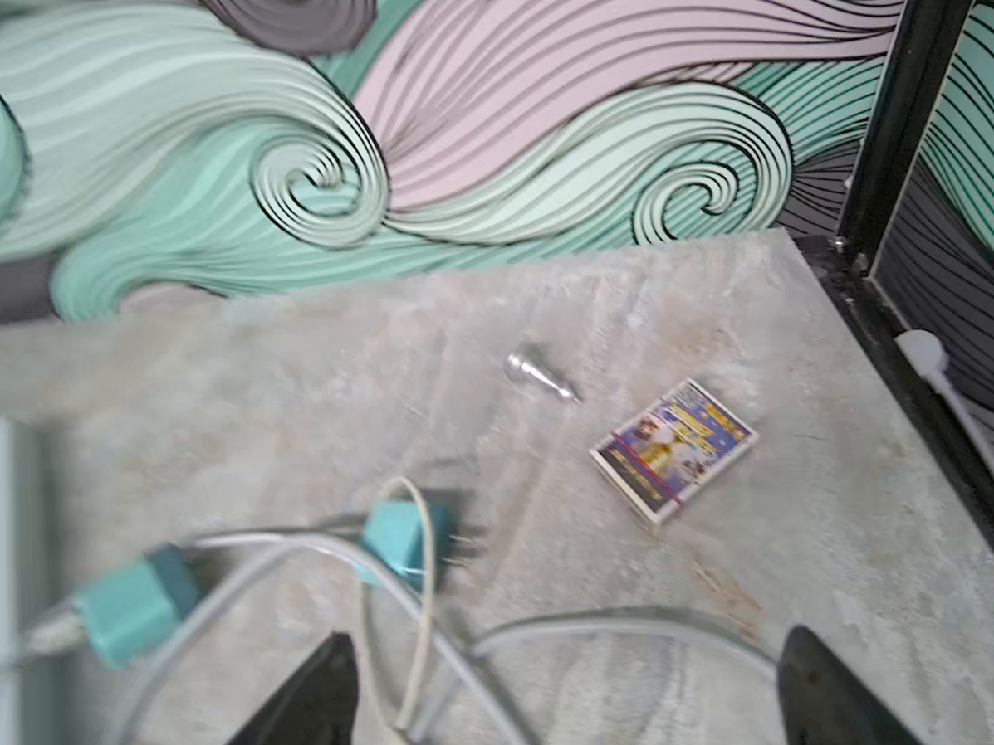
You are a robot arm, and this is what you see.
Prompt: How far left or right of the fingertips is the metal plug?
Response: Left: 1.2cm.

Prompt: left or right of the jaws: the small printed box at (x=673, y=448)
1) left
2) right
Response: 2

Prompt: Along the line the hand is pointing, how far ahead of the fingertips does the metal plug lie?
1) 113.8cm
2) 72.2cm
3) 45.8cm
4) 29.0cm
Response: 4

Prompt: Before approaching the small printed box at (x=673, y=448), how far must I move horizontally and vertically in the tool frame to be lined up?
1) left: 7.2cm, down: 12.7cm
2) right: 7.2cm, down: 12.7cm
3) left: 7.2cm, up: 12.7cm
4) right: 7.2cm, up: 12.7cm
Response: 2

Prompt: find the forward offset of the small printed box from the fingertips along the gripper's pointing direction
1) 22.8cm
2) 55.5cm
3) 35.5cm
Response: 1

